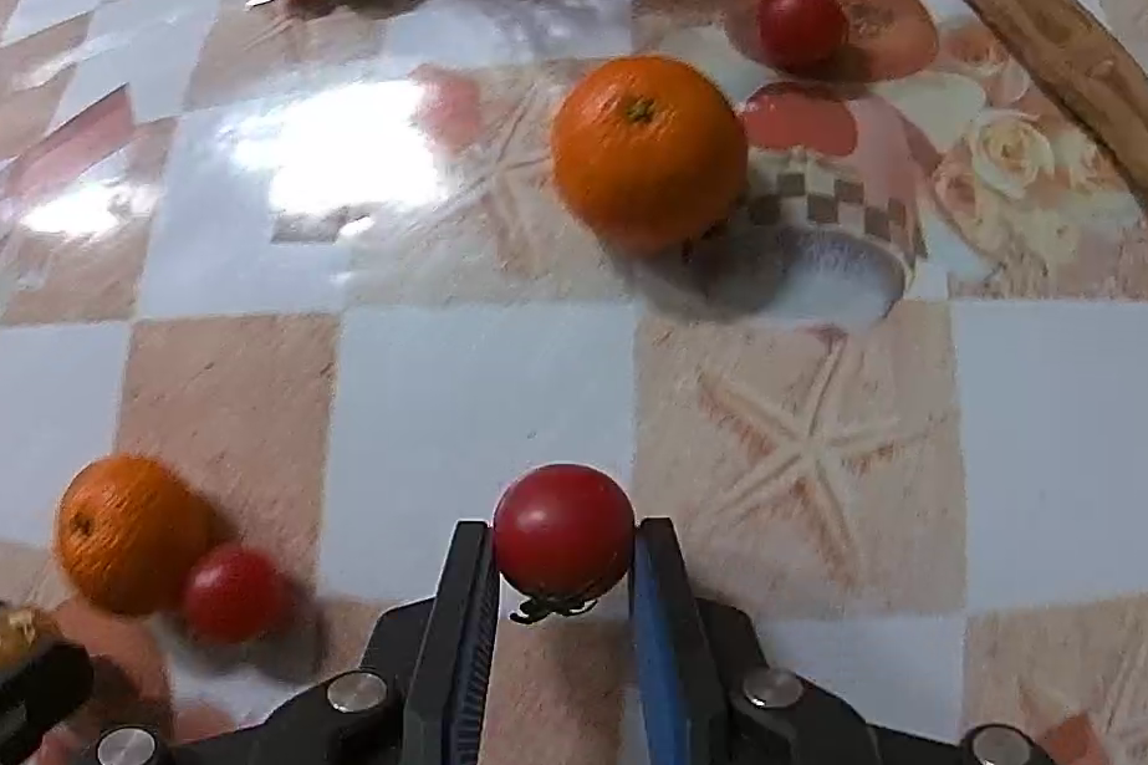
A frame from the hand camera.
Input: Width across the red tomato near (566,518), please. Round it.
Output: about 0.02 m
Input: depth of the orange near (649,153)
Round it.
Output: about 0.13 m
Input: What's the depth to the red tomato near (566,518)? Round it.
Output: about 0.11 m
